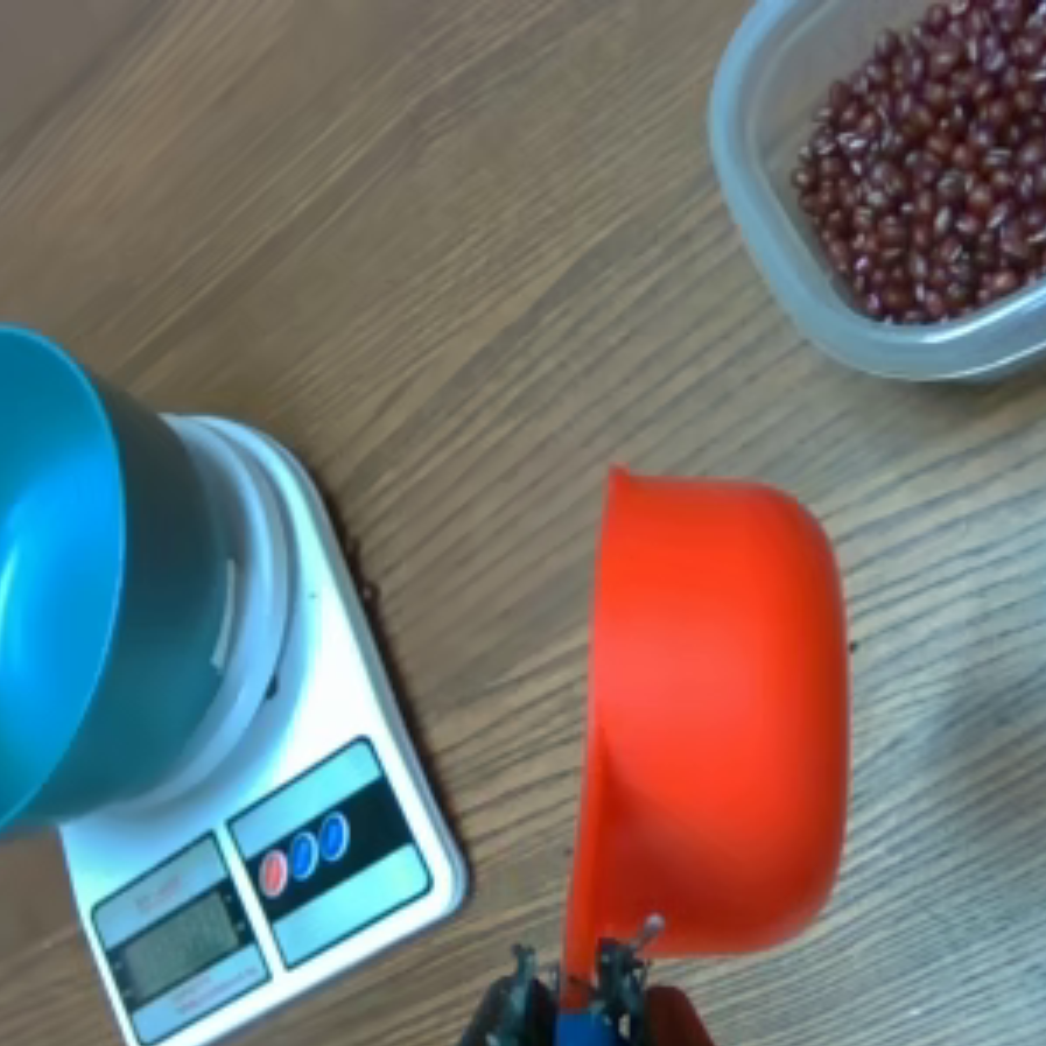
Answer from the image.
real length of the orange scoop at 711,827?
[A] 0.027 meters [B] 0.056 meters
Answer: B
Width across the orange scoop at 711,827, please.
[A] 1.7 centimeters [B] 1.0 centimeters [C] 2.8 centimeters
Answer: C
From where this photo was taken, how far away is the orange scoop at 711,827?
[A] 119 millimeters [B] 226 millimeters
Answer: A
